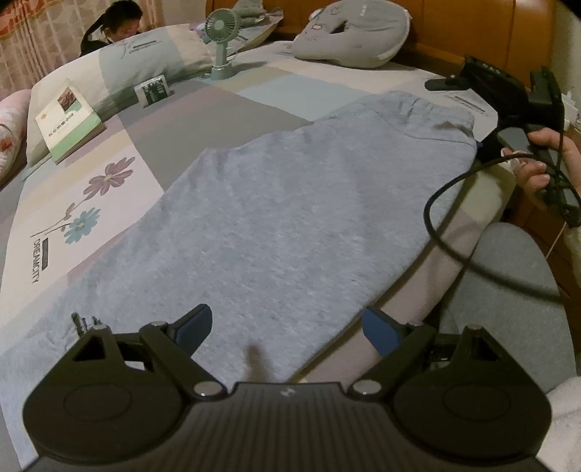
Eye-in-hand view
What's the z-distance of the grey plush cushion @ (352, 32) from the camera? Answer in centimetres.

53.4cm

the camera and the green desk fan @ (219, 39) less than 28cm apart?

no

how much further back is the small photo card @ (154, 90) compared to the elastic waistband @ (417, 108)
Answer in centimetres.

22.1cm

From this vantage point, how far off is the surface at (289, 77)? Answer in centimetres.

54.6cm

